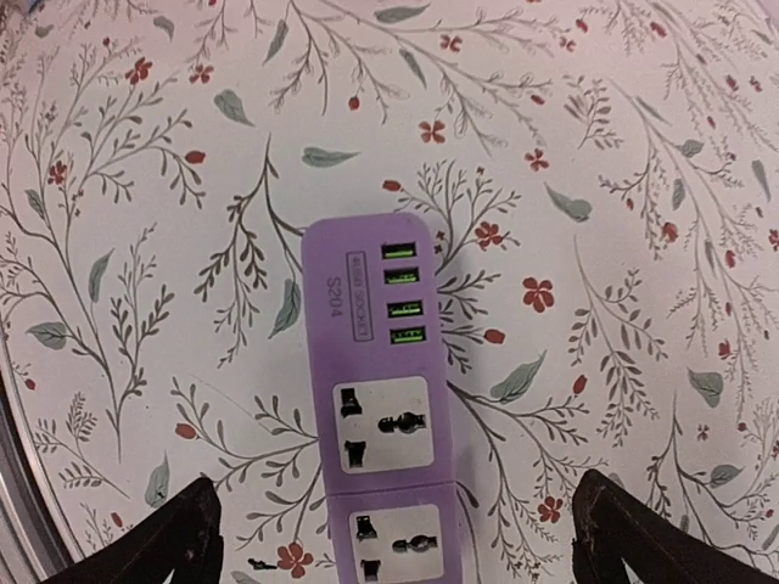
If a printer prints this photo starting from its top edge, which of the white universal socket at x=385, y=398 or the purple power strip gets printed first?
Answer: The purple power strip
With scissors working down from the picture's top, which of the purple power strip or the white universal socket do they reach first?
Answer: The purple power strip
